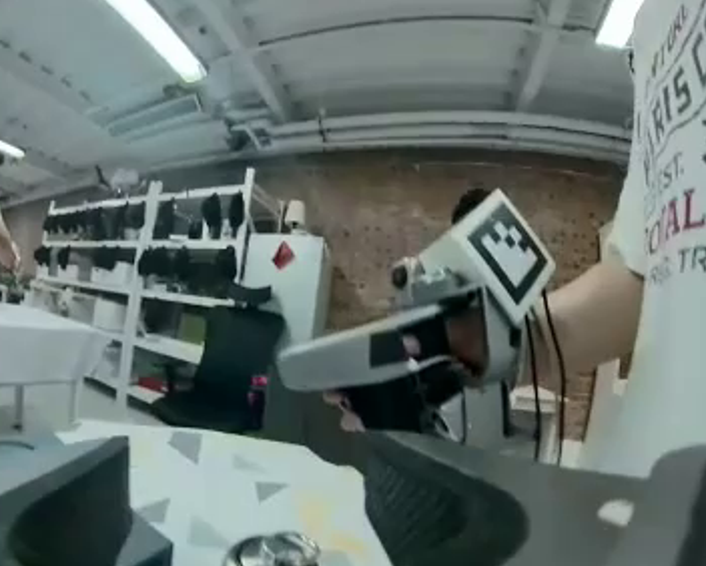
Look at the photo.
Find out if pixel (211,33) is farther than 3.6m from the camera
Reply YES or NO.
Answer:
NO
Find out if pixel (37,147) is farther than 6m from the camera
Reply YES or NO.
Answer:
NO
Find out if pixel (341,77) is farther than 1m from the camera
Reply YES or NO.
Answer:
YES
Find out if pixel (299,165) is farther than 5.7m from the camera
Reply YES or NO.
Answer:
NO
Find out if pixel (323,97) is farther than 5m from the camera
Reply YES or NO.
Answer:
NO
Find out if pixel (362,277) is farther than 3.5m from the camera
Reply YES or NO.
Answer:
NO
